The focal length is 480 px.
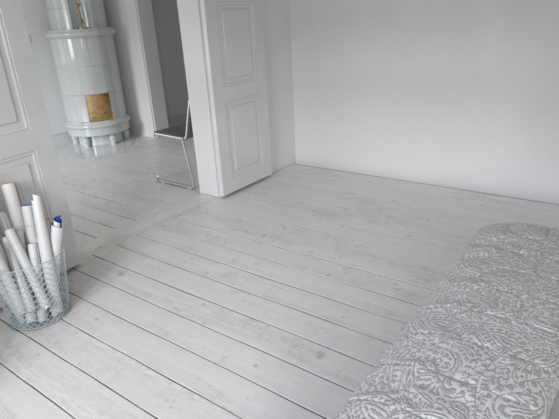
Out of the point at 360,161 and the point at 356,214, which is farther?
the point at 360,161

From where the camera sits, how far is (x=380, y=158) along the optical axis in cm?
428

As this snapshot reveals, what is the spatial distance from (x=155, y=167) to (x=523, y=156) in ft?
11.0

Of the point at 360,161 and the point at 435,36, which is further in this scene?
the point at 360,161

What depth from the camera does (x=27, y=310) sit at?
7.68 ft

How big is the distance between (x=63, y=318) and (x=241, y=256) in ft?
3.46

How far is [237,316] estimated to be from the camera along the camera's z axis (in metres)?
2.41

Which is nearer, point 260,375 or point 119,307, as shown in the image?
point 260,375

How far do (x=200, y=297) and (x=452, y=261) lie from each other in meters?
1.46

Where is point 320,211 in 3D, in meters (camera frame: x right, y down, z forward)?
(0.31, 0.03, 3.61)

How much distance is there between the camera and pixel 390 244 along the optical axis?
305 centimetres

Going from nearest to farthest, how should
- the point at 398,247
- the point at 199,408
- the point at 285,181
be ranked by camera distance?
the point at 199,408
the point at 398,247
the point at 285,181

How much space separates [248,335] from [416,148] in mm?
2469

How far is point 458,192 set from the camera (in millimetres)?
3834

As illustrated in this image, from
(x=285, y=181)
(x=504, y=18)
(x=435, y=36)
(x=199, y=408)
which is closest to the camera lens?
(x=199, y=408)

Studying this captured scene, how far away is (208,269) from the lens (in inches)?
114

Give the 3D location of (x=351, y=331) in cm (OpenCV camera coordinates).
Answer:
(33, 58, 225)

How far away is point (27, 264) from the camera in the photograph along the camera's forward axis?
2.38m

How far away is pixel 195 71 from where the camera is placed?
369 centimetres

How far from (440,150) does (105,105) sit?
388 centimetres

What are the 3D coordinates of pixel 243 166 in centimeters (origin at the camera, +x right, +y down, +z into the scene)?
(-30, -35, 410)

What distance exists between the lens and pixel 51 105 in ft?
19.1

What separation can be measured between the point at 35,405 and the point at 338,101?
3.34m
